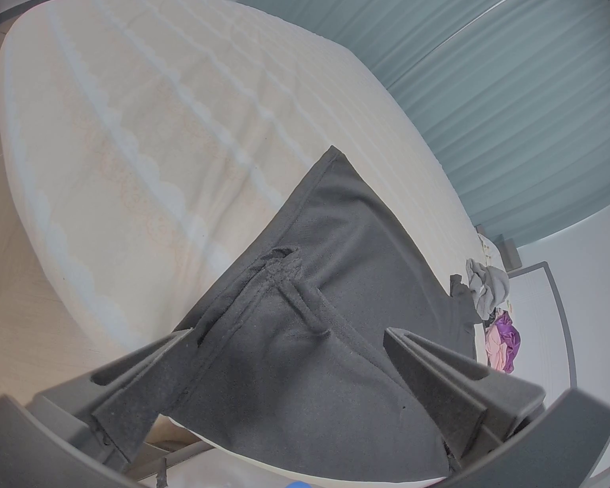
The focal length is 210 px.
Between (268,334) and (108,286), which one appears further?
(268,334)

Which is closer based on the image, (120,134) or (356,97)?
(120,134)

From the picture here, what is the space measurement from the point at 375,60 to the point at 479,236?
146.2cm

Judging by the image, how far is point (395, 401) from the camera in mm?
180

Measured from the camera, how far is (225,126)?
16.7 cm

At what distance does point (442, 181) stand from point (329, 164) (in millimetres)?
919

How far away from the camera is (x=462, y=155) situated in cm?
123.2

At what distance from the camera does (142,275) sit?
0.098 meters

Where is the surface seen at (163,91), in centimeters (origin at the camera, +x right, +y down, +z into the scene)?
(-12.7, -13.9, 13.3)

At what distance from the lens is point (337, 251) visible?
0.197 m

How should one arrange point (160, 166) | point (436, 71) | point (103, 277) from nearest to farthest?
point (103, 277)
point (160, 166)
point (436, 71)

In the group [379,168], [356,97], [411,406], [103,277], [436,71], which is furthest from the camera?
[436,71]

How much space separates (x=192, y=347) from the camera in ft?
0.295

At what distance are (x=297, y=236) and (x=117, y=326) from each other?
14.4 centimetres

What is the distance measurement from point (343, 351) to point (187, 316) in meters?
0.125

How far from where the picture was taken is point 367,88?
0.634 metres

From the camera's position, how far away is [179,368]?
7.5cm

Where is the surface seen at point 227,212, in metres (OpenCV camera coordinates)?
(-0.058, -0.023, 0.144)

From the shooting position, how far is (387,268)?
24.5 centimetres

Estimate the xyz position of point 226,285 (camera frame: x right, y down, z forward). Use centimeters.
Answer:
(-5.0, 2.7, 12.6)

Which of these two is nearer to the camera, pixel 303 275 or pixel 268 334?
pixel 268 334

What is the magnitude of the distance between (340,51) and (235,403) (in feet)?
3.814

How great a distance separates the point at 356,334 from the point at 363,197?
16.3 cm
